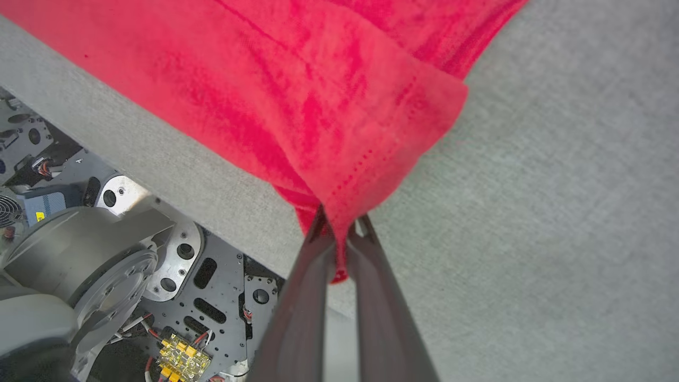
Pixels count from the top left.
- Distance of the spot at (94, 115) from camera < 9 centimetres? Answer yes or no.
- no
- Estimate depth: the spot at (501, 195). Roughly is fine.
- 11 centimetres
- Could you estimate how far the spot at (57, 183) is from the camera? Roughly is fine.
- 43 centimetres
- Quick one: the spot at (567, 225) or the spot at (88, 87), which is farther out from the camera?
- the spot at (88, 87)
- Determine the additional camera distance of the spot at (177, 122) over the spot at (476, 120). Roughly is fine.
- 2 centimetres
